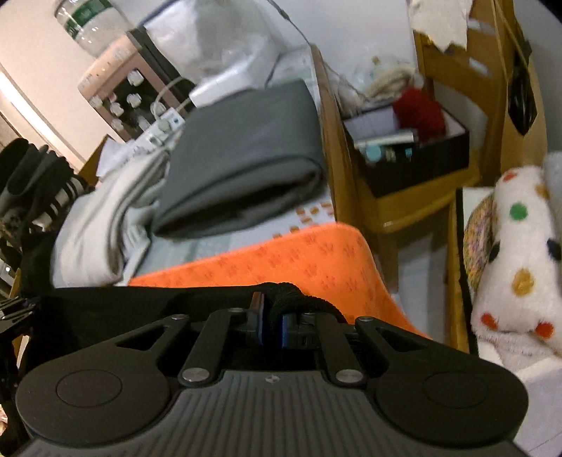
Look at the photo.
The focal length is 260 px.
(1) Report the depth value at the orange mat at (x=298, y=256). Give it in centimetres. Don't guess: give "unknown" if it isn't shown.
Solution: 20.4
(2) So which is further, the surface at (x=359, y=234) or the box? Don't guess: give "unknown" if it isn't shown.
Solution: box
(3) Do you think the surface at (x=180, y=156) or the surface at (x=292, y=335) is closer to the camera?
Solution: surface at (x=292, y=335)
